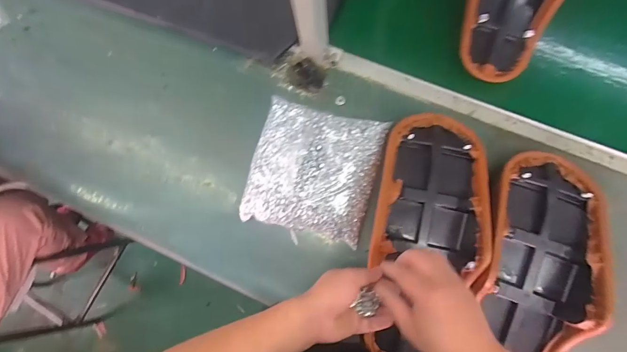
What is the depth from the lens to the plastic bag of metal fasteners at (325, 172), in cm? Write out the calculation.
Edge pixels: (327, 112), (297, 230)
Real size across the line of sight ~ 24.0 cm
Size in the image = sqrt((327 - 297)**2 + (230 - 112)**2) = 122 px
Focal length ~ 330 px
Distance from the camera = focal length * real size / size in the image = 330 * 24.0 / 122 = 64.9 cm
